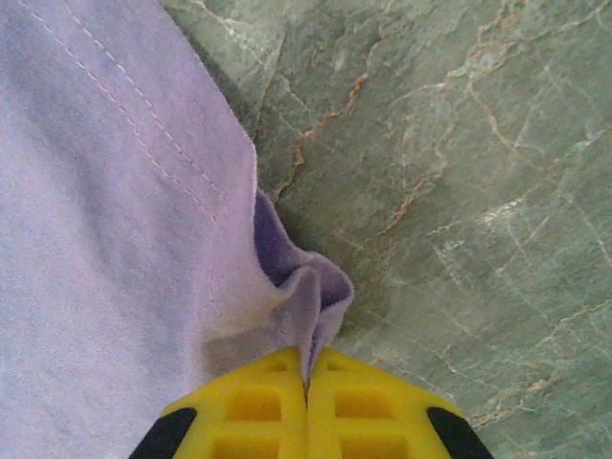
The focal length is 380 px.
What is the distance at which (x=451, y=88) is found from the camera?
0.249ft

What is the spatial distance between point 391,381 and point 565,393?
0.212 ft

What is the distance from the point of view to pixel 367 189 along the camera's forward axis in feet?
0.279

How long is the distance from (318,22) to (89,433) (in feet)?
0.463

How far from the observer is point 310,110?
0.261ft

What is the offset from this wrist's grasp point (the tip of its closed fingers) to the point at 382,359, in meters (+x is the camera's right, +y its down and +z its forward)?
(0.020, 0.001, 0.009)

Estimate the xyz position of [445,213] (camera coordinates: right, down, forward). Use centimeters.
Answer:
(3.1, -0.3, 8.6)

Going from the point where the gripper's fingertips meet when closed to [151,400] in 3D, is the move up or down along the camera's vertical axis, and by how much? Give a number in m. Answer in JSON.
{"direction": "down", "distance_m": 0.018}

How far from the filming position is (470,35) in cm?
7.2

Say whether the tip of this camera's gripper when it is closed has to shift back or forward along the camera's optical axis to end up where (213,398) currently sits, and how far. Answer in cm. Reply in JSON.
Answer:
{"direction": "back", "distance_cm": 2.6}

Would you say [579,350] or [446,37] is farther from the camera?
[579,350]

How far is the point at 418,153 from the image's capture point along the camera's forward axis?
8.1 centimetres

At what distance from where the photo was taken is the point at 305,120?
80 millimetres

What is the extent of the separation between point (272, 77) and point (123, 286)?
64mm

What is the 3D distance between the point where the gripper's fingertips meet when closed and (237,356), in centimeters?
2.0

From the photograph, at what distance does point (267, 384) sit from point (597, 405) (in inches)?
3.75

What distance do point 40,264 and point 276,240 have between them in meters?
0.063

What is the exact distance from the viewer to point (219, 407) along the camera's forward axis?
0.064 meters

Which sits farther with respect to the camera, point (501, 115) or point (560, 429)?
point (560, 429)

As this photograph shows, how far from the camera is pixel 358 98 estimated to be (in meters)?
0.078

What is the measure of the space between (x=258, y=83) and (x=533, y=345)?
0.095 metres

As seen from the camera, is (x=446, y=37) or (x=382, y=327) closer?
(x=446, y=37)

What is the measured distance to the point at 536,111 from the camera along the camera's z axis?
76mm

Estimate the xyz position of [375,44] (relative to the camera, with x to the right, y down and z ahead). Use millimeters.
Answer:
(13, -36, 74)

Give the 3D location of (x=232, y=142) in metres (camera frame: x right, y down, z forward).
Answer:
(-0.016, -0.018, 0.079)
